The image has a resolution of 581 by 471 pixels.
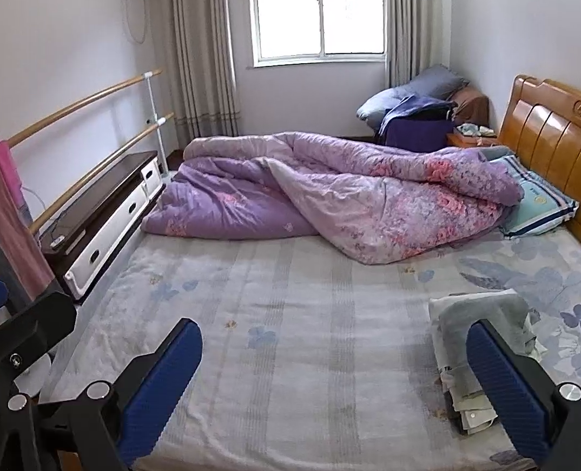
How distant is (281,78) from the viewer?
10.926 ft

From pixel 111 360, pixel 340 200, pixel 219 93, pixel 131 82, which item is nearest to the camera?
pixel 111 360

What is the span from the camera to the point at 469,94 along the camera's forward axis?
90.84 inches

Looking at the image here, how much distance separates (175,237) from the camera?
1355mm

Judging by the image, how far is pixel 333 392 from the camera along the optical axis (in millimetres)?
713

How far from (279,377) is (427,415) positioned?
1.193 feet

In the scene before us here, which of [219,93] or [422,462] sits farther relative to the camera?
[219,93]

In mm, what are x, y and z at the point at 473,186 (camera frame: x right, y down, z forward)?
(656, -178, 1066)

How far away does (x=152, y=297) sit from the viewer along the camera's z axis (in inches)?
41.66

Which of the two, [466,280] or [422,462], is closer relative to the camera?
[422,462]

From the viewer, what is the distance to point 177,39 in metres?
3.083

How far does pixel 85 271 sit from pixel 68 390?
121.3cm

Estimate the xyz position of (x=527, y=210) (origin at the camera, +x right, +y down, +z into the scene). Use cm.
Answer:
(95.3, -9.7, 109.5)

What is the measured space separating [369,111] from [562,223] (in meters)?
2.072

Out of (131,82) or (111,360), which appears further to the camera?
(131,82)

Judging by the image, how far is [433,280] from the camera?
985 millimetres

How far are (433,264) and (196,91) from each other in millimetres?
3334

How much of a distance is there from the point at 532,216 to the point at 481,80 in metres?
1.859

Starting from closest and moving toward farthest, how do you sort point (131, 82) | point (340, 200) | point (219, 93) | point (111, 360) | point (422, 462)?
1. point (422, 462)
2. point (111, 360)
3. point (340, 200)
4. point (131, 82)
5. point (219, 93)

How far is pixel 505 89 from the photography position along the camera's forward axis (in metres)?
1.894

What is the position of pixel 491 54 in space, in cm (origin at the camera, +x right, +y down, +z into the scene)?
(156.6, -146.8, 200.9)

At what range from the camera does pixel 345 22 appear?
3.041 m

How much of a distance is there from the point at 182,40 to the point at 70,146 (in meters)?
1.851
